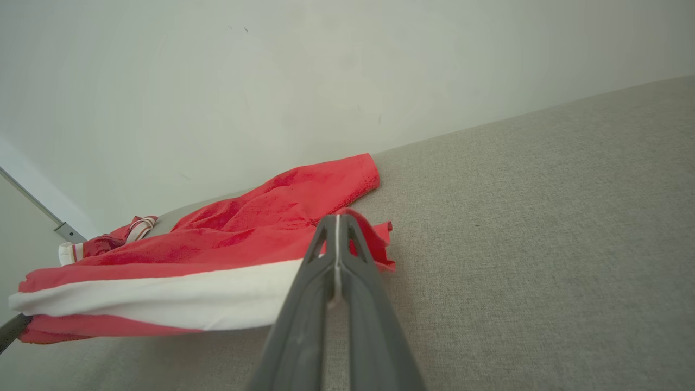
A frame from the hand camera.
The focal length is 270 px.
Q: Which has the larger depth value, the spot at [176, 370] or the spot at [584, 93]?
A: spot at [584, 93]
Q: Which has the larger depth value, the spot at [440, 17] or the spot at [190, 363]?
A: spot at [440, 17]
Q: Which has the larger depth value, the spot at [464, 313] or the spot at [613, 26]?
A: spot at [613, 26]
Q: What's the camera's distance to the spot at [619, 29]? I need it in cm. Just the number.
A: 37.4
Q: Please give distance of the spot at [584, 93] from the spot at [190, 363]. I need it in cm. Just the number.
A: 65.0
